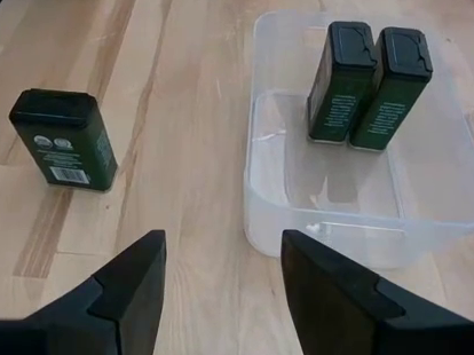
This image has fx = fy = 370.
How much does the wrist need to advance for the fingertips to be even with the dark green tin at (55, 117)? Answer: 0.151 m
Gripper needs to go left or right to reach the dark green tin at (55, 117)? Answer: left
